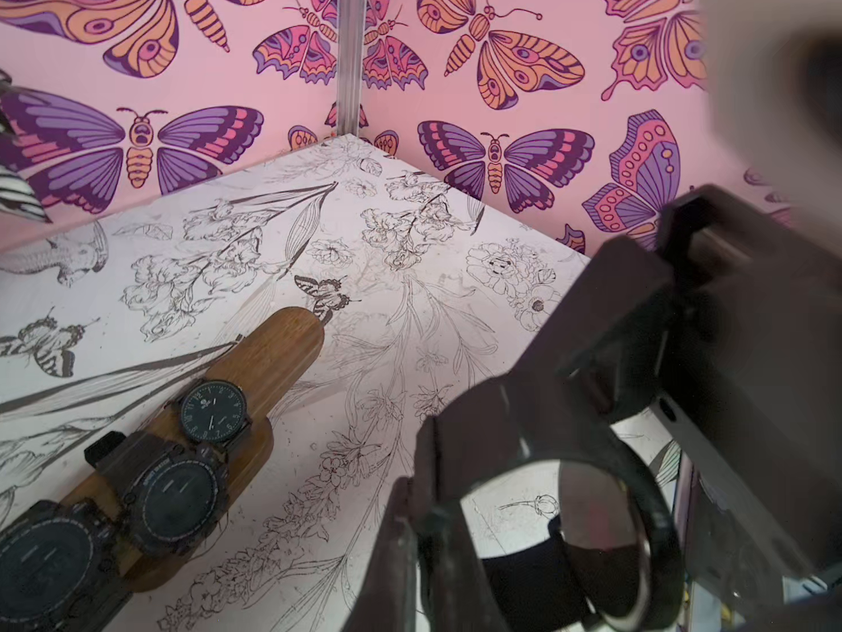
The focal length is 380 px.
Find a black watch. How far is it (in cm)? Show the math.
Location: (168, 481)
Edges: (141, 430), (197, 542)
Size in pixels = sqrt((197 - 141)**2 + (542 - 430)**2) = 125 px
Actual size ~ 6.9 cm
Distance from the camera = focal length * actual size / size in pixels = 380 * 6.9 / 125 = 21.0 cm
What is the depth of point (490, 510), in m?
0.327
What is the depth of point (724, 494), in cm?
10.9
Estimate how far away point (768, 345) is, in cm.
8.0
